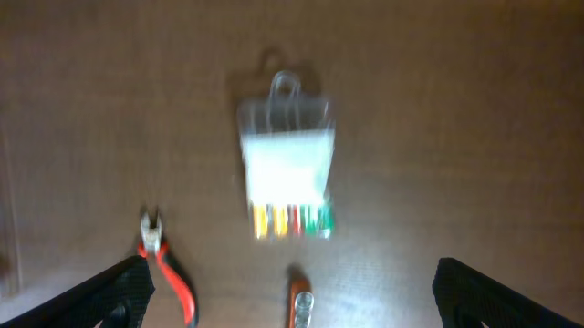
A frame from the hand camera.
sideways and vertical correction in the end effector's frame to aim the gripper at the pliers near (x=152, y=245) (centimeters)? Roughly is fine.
Left: 11 cm, down: 9 cm.
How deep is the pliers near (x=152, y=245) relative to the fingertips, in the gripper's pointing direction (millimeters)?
120 mm.
